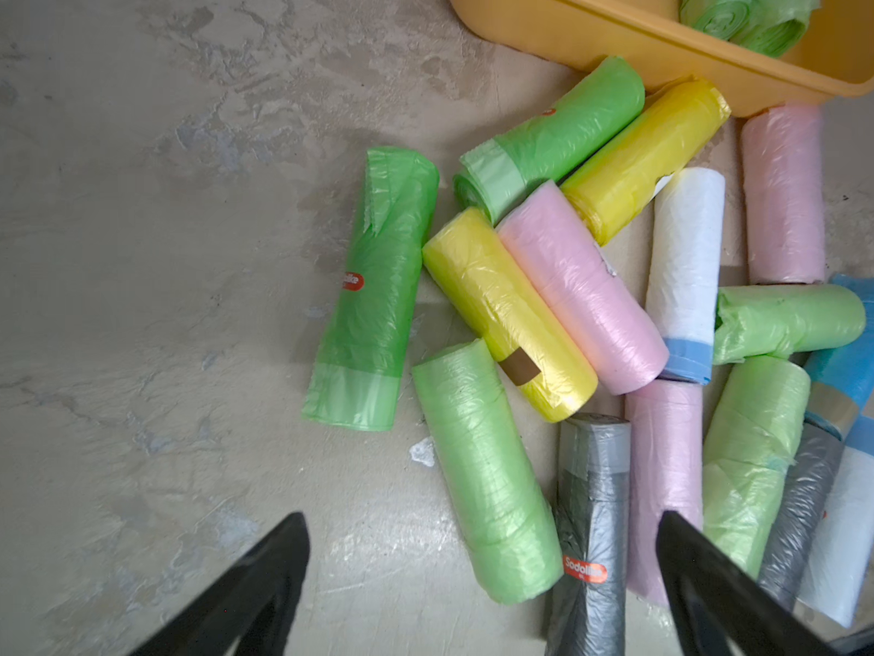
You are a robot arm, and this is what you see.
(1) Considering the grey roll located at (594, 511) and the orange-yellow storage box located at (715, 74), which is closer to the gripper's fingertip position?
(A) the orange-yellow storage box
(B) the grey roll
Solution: B
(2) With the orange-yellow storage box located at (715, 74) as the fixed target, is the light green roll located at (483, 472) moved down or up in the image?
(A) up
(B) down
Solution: A
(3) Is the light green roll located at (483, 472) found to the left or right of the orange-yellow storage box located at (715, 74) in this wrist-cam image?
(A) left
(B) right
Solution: A
